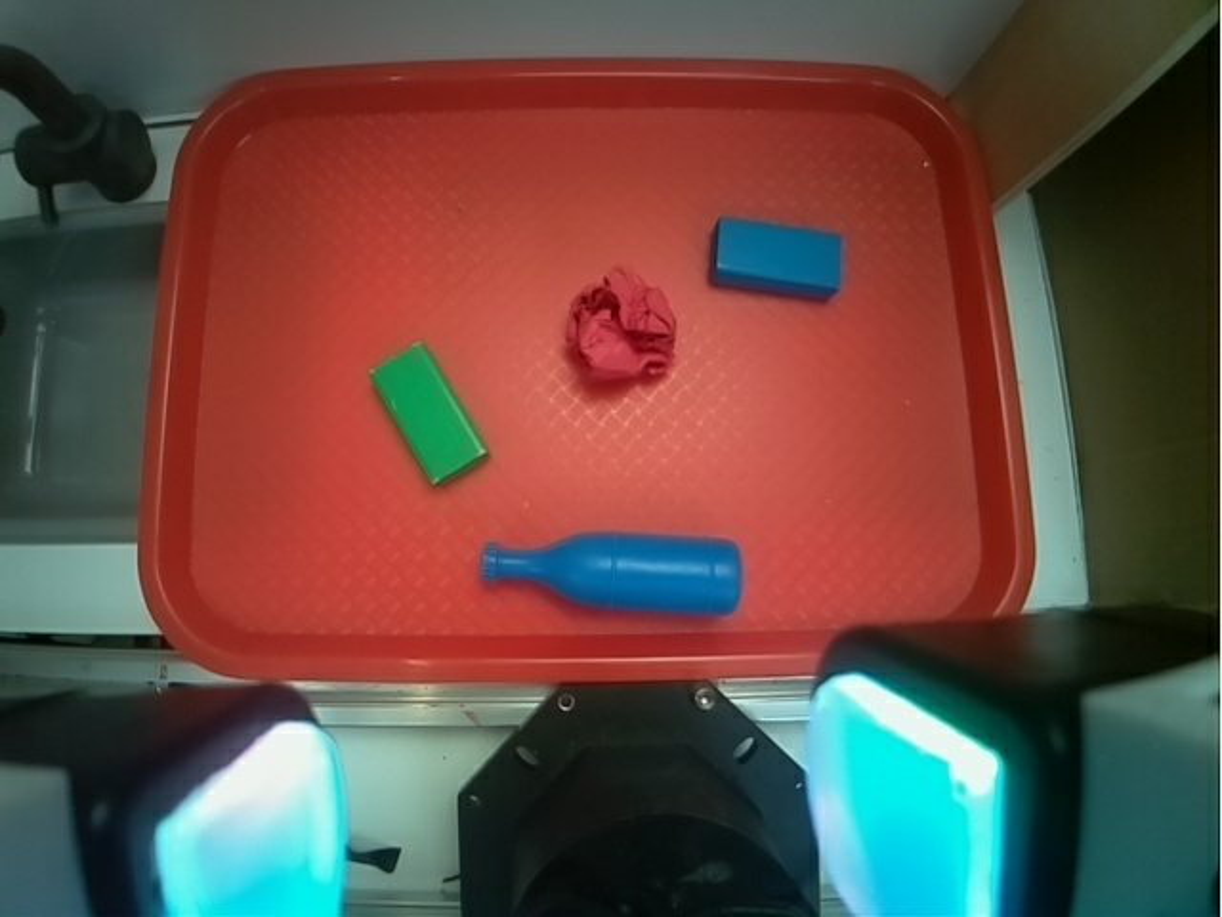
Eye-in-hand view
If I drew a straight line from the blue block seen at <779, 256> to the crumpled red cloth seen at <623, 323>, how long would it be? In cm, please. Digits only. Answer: 8.9
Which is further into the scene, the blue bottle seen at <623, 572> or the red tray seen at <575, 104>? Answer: red tray
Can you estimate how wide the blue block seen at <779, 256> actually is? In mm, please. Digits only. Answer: 32
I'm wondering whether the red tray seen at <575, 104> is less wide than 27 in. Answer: Yep.
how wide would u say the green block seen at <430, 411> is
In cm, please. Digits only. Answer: 2.9
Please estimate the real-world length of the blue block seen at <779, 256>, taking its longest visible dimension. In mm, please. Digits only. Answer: 63
